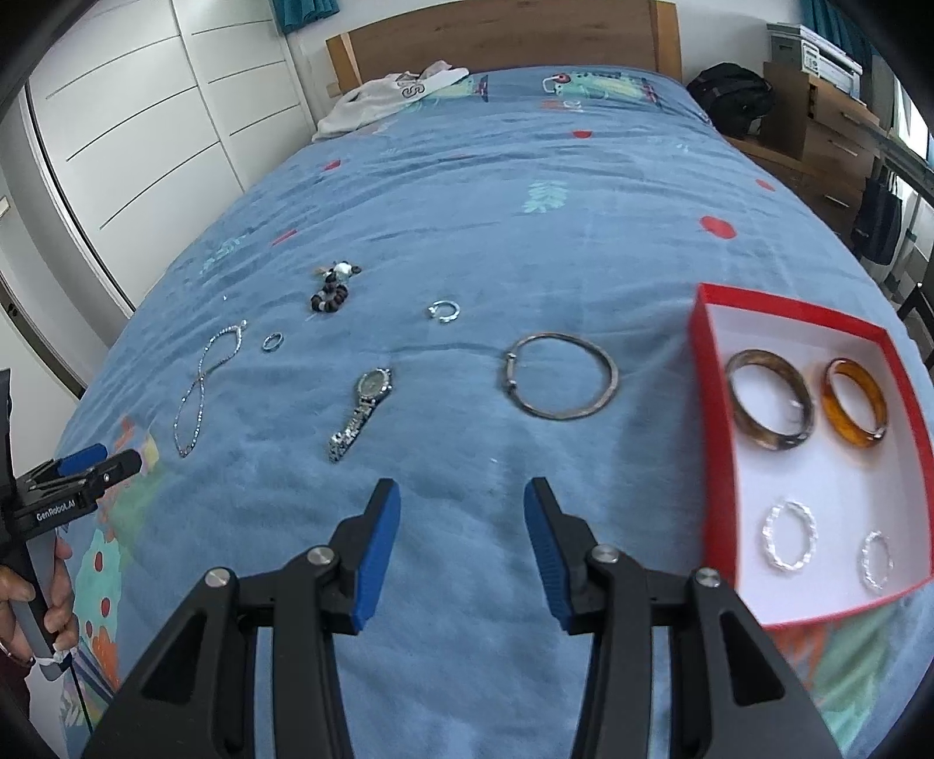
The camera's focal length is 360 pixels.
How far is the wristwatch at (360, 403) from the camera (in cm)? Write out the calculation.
Physical size ≈ 6.4 cm
Edges: (328, 448), (386, 369)
Apparent size = √((386 - 328)² + (448 - 369)²) = 98 px
Distance from the camera = focal length · physical size / apparent size = 360 · 6.4 / 98 = 23.5 cm
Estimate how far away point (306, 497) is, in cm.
19.5
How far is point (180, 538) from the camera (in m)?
0.194
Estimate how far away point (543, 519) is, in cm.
9.0
